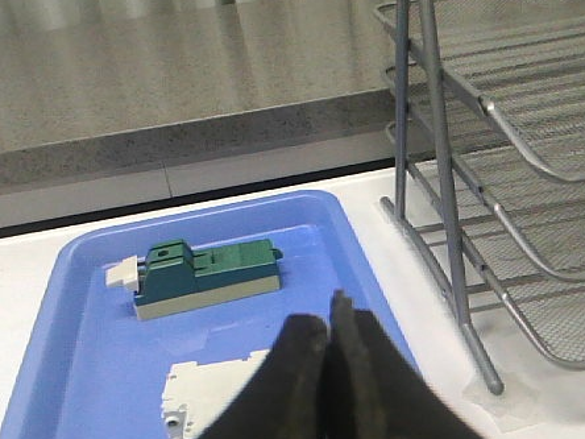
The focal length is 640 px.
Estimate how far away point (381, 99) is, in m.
0.699
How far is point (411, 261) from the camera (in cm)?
57.9
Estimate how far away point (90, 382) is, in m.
0.483
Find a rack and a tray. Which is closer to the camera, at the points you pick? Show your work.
Rack: pixel (542, 88), depth ≈ 48.8 cm
Tray: pixel (82, 433), depth ≈ 44.0 cm
Comparison: 44.0 < 48.8
Closer to the camera: tray
